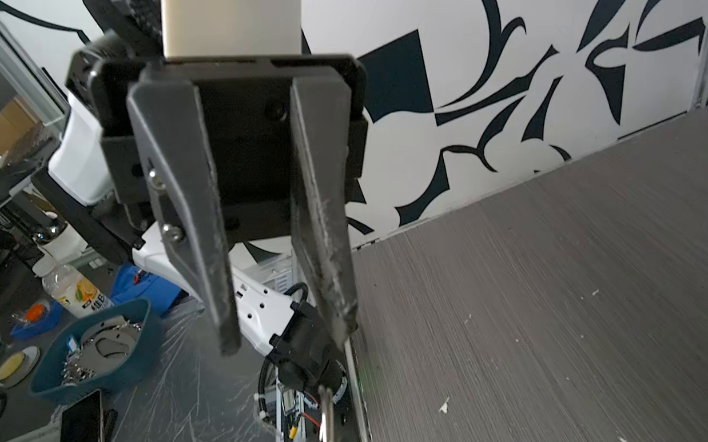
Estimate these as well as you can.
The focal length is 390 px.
**I'm checking: the point at <521, 25> further than 10 inches from the camera?**
Yes.

**distance from camera to the point at <672, 328>? A rough figure will do.**
Maybe 18 inches.

**depth check: the point at <189, 438> beyond the point at <662, 314>?**
Yes.

**Let me know the depth of the point at <197, 237>. A rough figure will do.**
About 4 inches.

